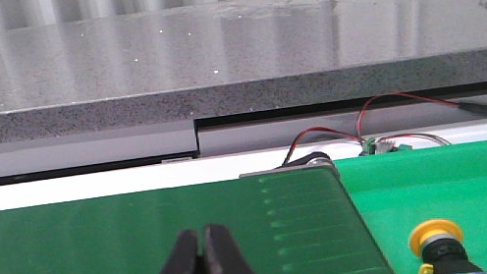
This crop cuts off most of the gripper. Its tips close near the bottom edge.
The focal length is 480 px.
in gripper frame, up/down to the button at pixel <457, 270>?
Down by 13.0 cm
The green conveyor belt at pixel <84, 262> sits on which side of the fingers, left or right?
Left
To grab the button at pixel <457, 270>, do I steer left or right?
Right
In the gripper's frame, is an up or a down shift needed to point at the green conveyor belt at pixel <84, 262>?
Down
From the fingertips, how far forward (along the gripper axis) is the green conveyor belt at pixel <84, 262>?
17.5 cm
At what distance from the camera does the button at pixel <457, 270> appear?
32.6 cm
